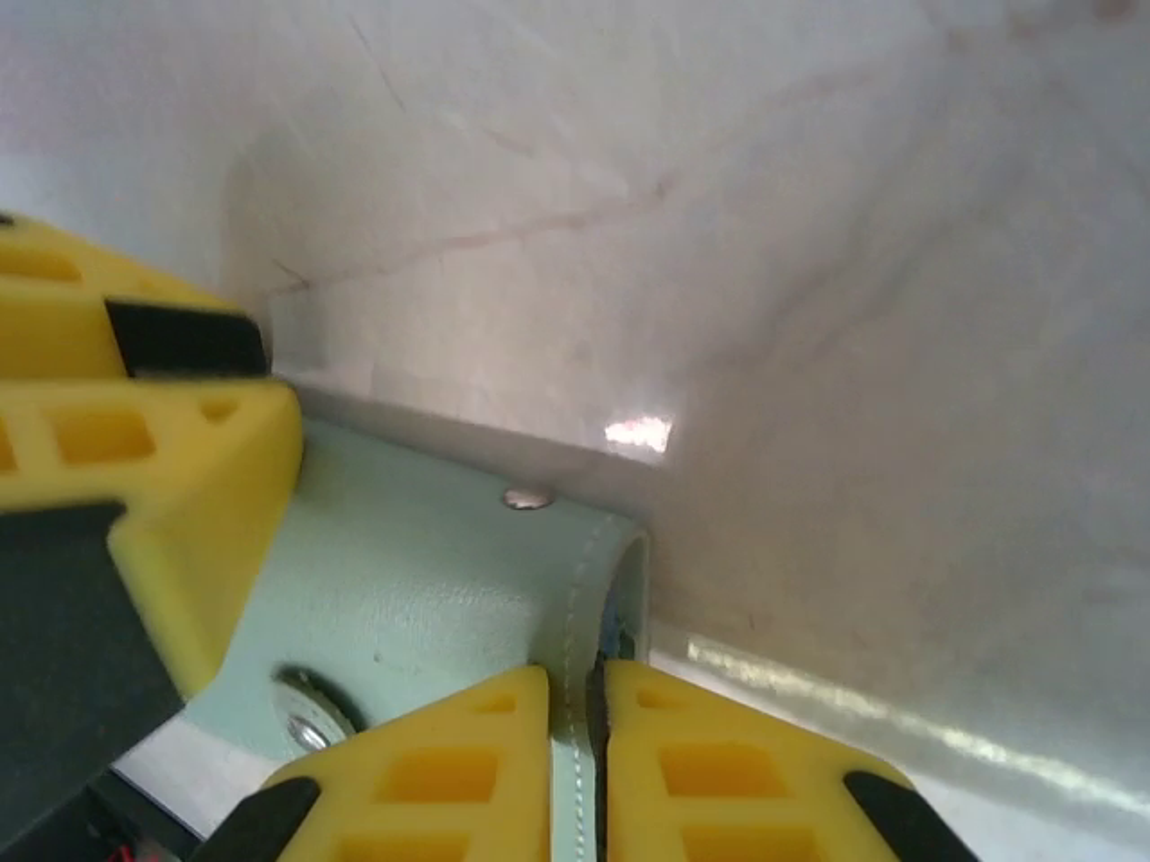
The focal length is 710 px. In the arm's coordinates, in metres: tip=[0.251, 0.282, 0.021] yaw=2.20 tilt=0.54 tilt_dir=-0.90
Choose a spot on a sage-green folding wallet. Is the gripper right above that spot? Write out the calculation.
Sage-green folding wallet: at (432, 557)
Spot straight below the gripper: (577, 699)
Offset right in the picture ≈ -0.022 m
Offset up in the picture ≈ 0.016 m
Picture right, in the arm's axes = (cos(yaw), sin(yaw)) = (cos(2.20), sin(2.20)) = (-0.589, 0.808)
Picture up, in the arm's axes = (-sin(yaw), cos(yaw)) = (-0.808, -0.589)
Move = offset right × picture right + offset up × picture up = -0.022 × (-0.589, 0.808) + 0.016 × (-0.808, -0.589) = (0.000, -0.027) m
Target = tip + move = (0.251, 0.282) + (0.000, -0.027) = (0.251, 0.255) m
Length of the move = √(0.000² + (-0.027)²) = 0.027 m
Lined up (within 0.02 m)? 0.027 ≥ 0.02, so no
